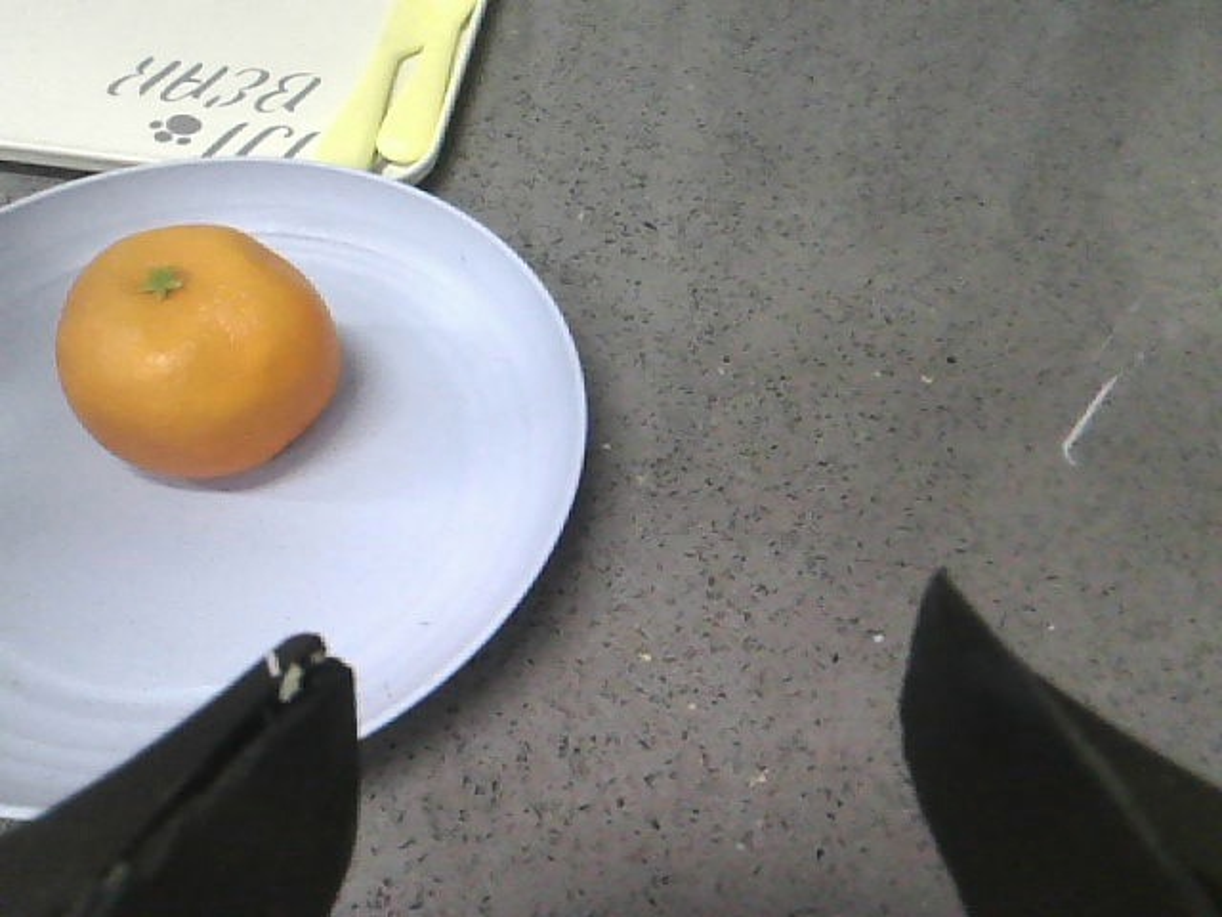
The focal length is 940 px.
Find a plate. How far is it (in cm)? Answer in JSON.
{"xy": [405, 524], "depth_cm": 28.1}
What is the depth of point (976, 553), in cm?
29.4
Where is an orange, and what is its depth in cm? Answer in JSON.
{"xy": [197, 344], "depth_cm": 24.8}
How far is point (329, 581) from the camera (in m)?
0.269
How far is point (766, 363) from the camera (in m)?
0.335
